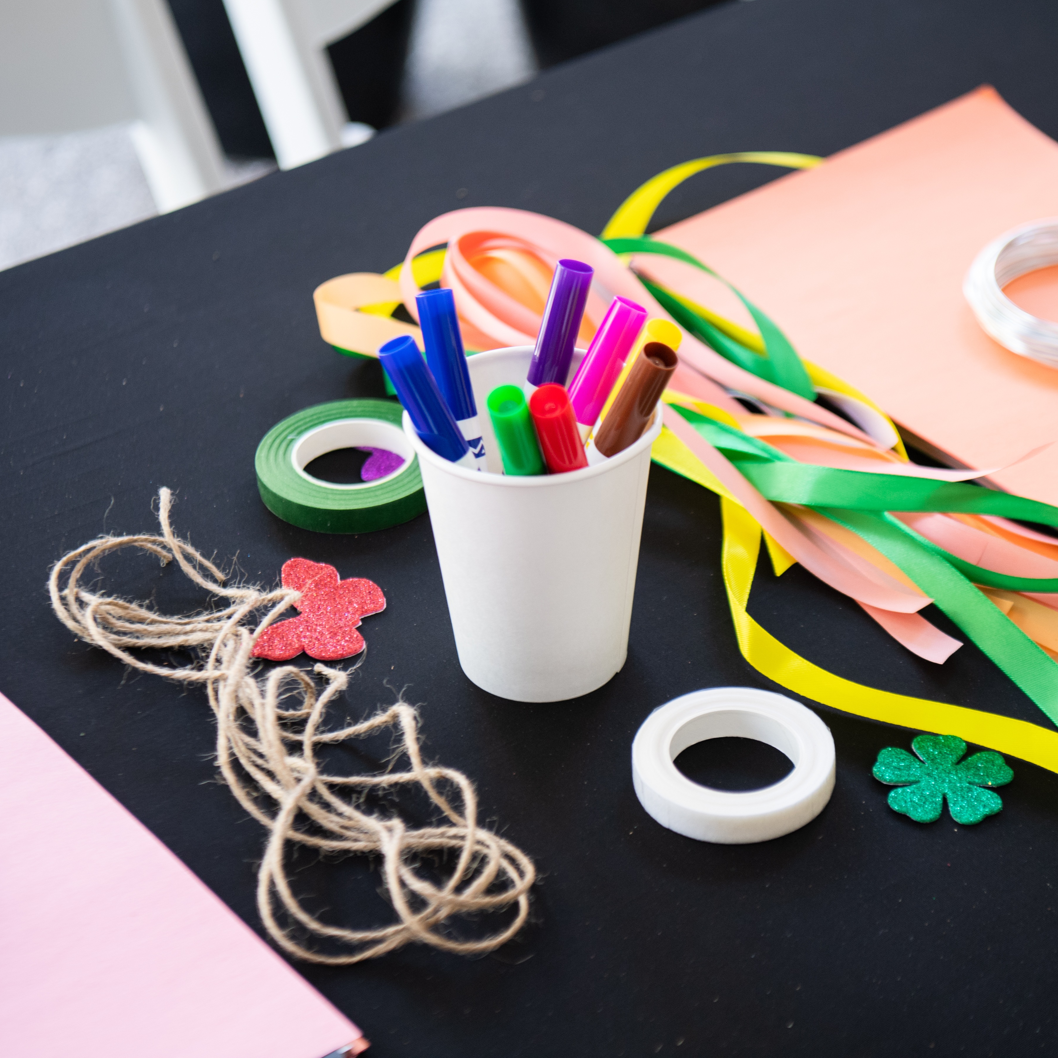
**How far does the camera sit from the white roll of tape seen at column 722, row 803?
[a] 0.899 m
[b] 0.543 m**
b

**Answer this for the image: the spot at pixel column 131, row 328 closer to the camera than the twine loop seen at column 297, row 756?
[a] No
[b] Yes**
a

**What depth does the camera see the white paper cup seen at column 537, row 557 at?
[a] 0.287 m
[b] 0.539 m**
b

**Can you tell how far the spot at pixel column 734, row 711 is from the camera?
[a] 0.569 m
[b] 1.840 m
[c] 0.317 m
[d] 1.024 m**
a

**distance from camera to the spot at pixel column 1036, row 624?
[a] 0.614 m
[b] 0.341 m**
a

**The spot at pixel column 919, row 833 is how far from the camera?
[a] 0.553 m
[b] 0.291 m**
a

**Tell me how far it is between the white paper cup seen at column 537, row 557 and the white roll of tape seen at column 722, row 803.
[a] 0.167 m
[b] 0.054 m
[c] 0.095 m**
c

